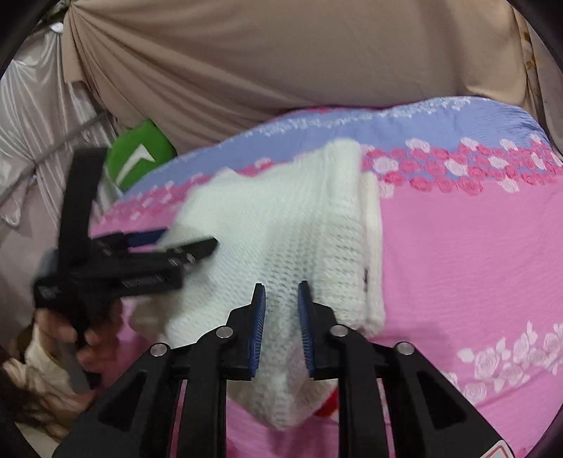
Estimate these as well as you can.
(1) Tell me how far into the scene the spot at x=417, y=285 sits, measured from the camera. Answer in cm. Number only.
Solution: 15.3
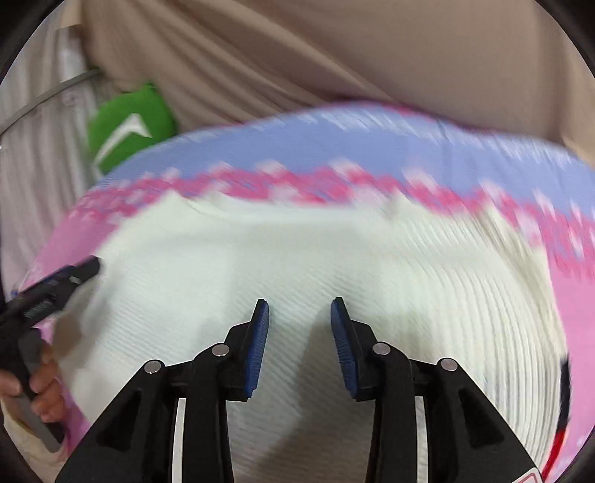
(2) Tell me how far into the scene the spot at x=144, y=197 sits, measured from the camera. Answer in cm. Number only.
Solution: 33.0
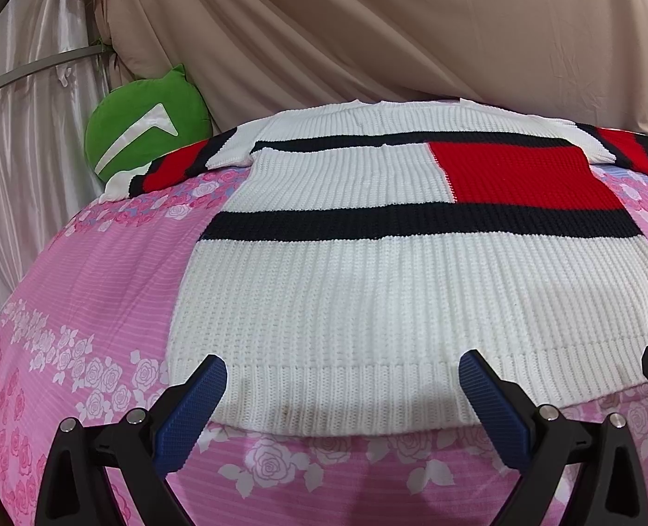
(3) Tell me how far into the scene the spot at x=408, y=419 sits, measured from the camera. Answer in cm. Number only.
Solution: 10.7
